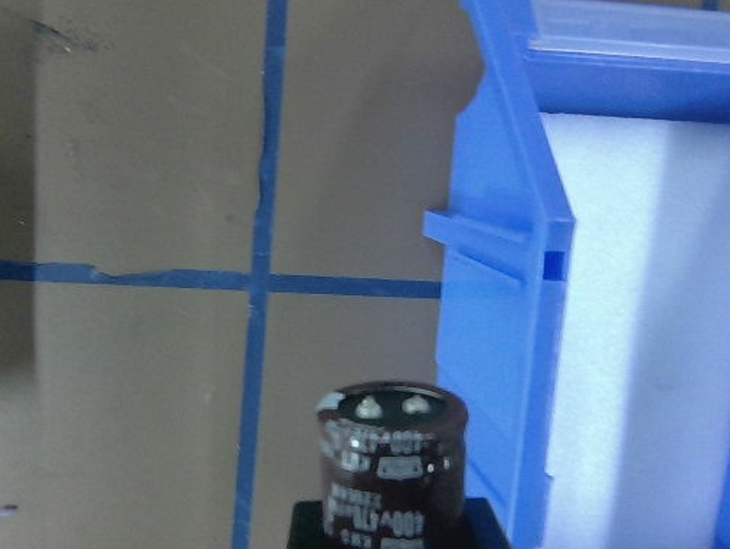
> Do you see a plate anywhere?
no
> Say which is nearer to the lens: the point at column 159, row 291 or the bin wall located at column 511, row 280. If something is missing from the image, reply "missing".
the bin wall located at column 511, row 280
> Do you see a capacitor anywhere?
yes
